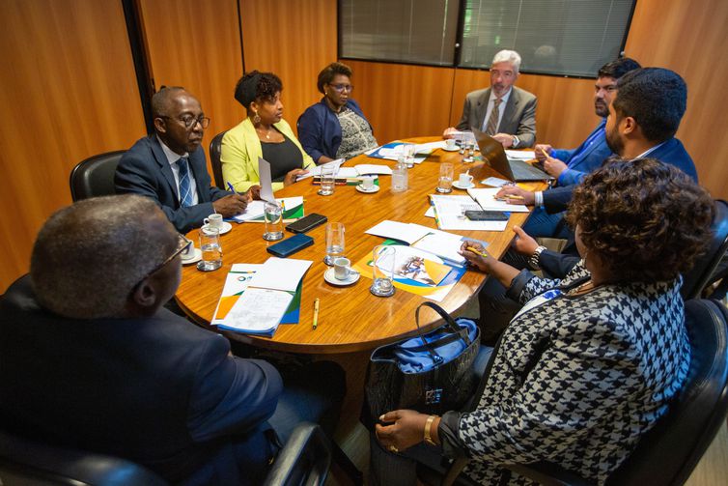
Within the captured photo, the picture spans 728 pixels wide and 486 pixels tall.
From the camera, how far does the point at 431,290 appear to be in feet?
4.35

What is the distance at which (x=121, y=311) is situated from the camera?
767 mm

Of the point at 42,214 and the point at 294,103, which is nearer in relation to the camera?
the point at 42,214

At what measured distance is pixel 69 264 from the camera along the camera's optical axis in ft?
2.30

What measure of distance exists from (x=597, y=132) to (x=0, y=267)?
3946 millimetres

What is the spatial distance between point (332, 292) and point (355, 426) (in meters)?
0.80

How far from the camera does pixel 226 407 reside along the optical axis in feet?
2.73

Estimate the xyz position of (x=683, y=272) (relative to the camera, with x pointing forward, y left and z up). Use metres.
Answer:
(0.81, -0.65, -0.06)

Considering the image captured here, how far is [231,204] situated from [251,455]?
1140 mm

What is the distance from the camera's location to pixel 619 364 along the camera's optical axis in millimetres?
742

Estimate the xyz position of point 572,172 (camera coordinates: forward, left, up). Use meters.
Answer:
(2.34, -1.24, 0.42)

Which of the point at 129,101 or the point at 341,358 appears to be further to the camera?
the point at 129,101

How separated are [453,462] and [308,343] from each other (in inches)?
19.2

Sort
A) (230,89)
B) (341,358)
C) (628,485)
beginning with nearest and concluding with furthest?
(628,485)
(341,358)
(230,89)

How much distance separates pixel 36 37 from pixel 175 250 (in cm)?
269

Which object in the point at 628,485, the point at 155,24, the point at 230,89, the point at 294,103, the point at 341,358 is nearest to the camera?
the point at 628,485

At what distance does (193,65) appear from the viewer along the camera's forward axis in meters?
3.43

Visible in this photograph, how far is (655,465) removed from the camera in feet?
2.55

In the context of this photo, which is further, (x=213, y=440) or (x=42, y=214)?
(x=42, y=214)

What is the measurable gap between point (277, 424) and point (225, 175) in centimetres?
172

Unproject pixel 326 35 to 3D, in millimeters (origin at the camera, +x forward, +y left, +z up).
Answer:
(4750, 449, 2508)

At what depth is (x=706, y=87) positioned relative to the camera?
3.07m

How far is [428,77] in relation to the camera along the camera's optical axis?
4.59 m
